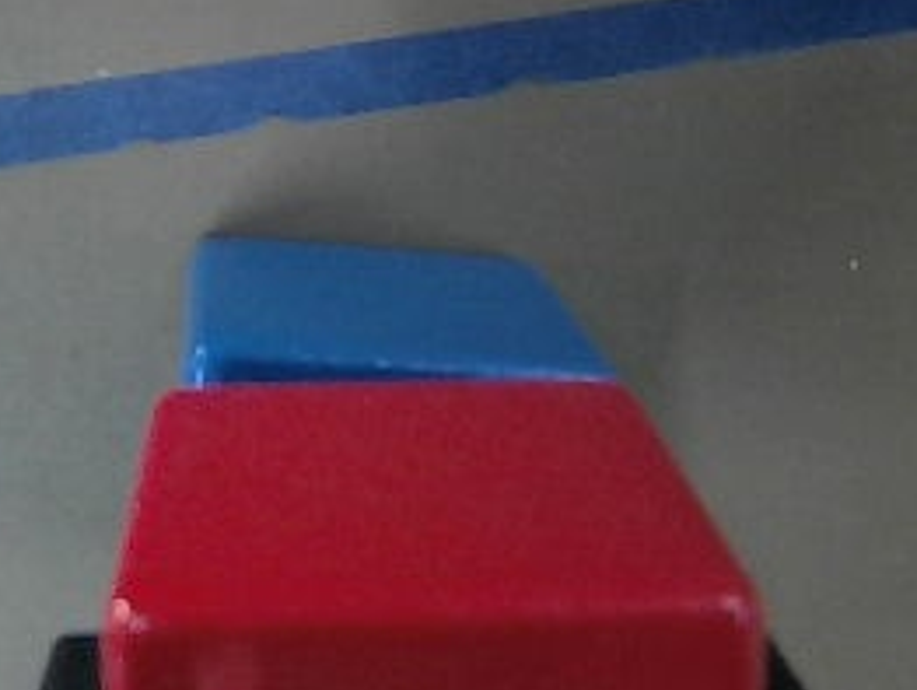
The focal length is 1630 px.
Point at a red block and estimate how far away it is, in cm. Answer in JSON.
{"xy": [432, 646], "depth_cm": 12.7}
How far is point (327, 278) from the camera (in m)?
0.21
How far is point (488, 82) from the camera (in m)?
0.23
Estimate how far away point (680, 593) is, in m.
0.13
